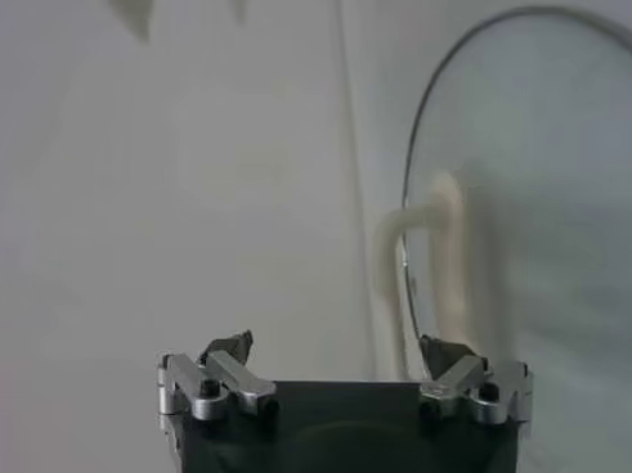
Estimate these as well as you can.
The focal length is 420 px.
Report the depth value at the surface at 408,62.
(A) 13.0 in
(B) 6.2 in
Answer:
A
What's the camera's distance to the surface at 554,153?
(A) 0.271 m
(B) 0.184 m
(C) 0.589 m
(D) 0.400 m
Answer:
B
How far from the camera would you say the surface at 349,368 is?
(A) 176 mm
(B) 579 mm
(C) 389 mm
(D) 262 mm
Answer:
B
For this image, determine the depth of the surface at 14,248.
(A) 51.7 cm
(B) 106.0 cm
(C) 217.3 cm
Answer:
A
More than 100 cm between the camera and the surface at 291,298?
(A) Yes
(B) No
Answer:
B
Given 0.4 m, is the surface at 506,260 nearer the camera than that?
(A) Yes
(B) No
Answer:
A
